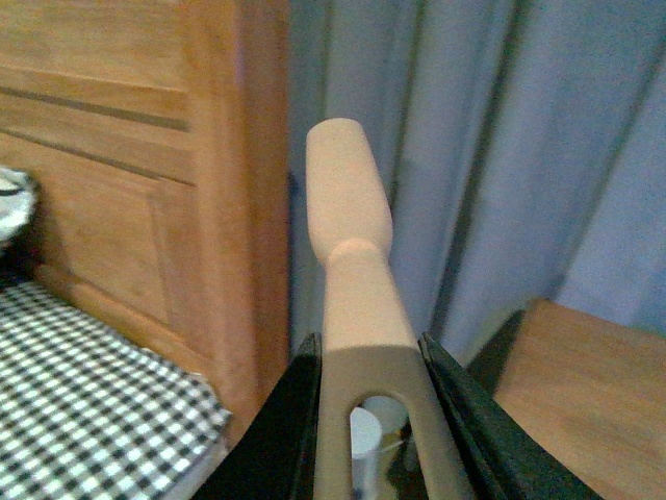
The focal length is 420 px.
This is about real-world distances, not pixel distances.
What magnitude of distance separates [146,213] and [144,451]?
252 millimetres

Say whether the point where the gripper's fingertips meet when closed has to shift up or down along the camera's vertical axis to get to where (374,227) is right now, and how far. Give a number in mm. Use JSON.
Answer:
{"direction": "up", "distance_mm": 31}

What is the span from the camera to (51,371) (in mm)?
499

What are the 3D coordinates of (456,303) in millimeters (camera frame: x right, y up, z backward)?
(199, -80, -662)

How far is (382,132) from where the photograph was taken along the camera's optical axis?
2.097ft

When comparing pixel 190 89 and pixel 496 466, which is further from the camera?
pixel 190 89

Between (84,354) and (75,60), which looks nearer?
(75,60)

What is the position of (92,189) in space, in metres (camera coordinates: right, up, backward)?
(-0.292, 0.079, -0.500)

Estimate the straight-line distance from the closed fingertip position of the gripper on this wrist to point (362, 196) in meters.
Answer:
0.068

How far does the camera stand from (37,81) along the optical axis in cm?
47.8

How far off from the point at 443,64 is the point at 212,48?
1.079 ft

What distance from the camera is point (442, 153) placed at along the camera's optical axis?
576mm

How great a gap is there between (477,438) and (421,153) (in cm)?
56.8

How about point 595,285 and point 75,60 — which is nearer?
point 75,60

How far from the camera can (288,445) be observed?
6.6cm

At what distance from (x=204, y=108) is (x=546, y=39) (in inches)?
14.58

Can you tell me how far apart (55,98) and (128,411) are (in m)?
0.367

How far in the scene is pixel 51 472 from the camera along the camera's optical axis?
38.9 centimetres

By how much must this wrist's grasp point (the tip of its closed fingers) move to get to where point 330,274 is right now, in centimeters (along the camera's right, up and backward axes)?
(-0.8, 1.6, -2.5)

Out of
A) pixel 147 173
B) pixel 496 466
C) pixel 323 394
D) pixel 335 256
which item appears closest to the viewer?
pixel 496 466

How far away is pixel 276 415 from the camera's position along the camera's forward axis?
73 mm

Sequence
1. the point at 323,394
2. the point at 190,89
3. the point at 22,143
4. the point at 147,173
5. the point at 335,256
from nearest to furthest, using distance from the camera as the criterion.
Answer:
the point at 323,394 < the point at 335,256 < the point at 190,89 < the point at 147,173 < the point at 22,143

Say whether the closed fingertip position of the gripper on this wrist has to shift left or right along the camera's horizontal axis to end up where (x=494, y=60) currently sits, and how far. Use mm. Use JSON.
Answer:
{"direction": "right", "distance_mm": 187}

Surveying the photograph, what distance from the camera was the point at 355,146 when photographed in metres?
0.180

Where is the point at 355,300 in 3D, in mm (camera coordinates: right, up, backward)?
(6, -12, -105)

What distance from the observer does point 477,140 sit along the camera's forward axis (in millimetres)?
556

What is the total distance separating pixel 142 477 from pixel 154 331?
7.14 inches
